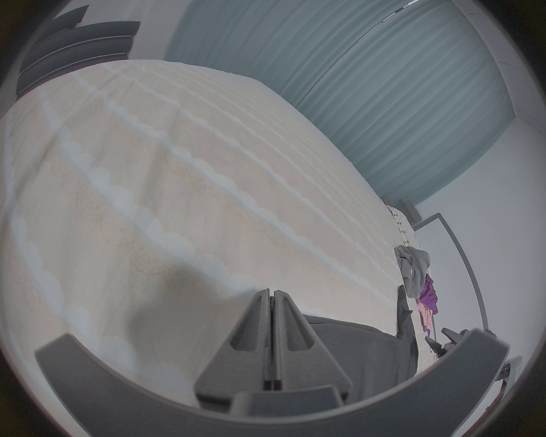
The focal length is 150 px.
### i need the depth for point (x=275, y=122)
(in metres) Answer in JSON.
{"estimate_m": 0.361}

### How far is point (x=396, y=199) from where the picture was taken in metres? Answer in JSON.
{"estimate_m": 1.443}

### Point (x=208, y=327) is how far from the camera in metres? Answer in JSON.
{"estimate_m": 0.075}

### I'm trying to figure out if point (x=303, y=277) or point (x=405, y=176) is closer to the camera. Which? Answer in JSON.
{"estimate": "point (x=303, y=277)"}

### Quick one: depth of point (x=398, y=168) in metres? Answer in JSON.
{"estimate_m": 1.176}

### how far away is point (x=162, y=285) from the camera in this shot
(in metres) Answer in JSON.
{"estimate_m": 0.072}

